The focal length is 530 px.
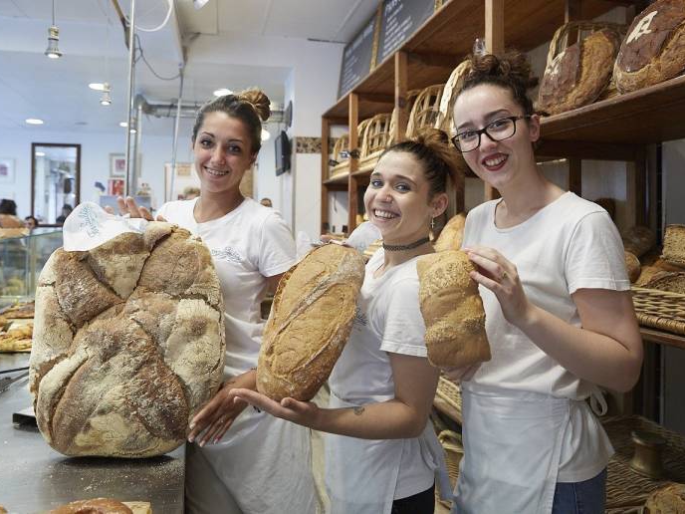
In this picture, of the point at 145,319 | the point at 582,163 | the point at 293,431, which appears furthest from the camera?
the point at 582,163

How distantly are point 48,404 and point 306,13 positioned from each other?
14.1 feet

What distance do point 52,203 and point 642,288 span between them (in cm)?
1103

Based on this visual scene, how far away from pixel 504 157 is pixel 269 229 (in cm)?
67

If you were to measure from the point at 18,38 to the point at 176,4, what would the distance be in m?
1.61

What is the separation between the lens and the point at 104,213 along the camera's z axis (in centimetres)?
133

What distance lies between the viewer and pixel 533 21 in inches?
91.3

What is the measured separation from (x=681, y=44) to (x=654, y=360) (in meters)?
1.32

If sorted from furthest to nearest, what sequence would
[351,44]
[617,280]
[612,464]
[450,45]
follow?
1. [351,44]
2. [450,45]
3. [612,464]
4. [617,280]

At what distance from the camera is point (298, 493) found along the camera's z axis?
1.50 m

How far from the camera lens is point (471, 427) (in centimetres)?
127

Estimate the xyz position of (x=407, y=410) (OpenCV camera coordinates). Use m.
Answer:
(0.14, 0.32, 1.11)

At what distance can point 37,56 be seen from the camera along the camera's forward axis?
5.14 metres

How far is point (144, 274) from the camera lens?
4.29ft

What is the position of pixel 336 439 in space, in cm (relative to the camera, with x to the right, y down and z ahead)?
(-2, 45, 130)

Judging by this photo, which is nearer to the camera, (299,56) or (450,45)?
(450,45)

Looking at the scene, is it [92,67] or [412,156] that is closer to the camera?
[412,156]

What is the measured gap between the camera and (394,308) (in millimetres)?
1120

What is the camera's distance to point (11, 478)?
44.2 inches

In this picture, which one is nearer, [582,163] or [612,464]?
[612,464]

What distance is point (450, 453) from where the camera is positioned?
238 cm

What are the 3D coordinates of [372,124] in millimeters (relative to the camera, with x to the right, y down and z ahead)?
(207, -906, 3630)

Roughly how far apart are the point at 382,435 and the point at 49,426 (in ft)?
2.41
